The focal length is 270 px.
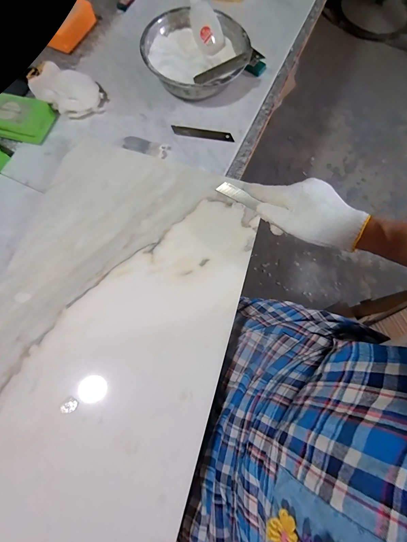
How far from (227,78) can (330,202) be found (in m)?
0.250

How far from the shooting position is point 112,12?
1.698 feet

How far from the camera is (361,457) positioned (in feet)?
0.504

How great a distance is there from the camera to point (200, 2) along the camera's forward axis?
42.0 cm

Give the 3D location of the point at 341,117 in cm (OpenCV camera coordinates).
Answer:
(76.6, -85.1, 149.2)

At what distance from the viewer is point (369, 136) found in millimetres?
1427

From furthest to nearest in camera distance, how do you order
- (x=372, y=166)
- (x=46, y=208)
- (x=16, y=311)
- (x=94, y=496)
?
1. (x=372, y=166)
2. (x=46, y=208)
3. (x=16, y=311)
4. (x=94, y=496)

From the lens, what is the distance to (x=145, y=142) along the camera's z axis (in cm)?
41.6

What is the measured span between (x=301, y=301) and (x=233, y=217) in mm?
946

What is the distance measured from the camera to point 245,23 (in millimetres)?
507

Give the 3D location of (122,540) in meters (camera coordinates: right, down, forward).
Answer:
(-0.087, 0.288, 0.288)

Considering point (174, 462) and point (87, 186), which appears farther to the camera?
point (87, 186)

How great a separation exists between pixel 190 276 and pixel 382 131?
1.613 m

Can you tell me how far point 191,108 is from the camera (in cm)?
44.3

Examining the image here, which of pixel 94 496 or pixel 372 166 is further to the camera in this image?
pixel 372 166

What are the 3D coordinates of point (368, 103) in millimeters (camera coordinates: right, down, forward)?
(899, -918, 1473)

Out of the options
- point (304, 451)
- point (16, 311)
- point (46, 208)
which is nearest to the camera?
point (304, 451)

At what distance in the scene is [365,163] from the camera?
1395mm

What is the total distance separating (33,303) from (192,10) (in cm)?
50.7

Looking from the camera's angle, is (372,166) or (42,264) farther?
(372,166)

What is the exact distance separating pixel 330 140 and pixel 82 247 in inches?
60.11

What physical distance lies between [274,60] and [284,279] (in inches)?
34.82

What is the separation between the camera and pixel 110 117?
1.434 feet
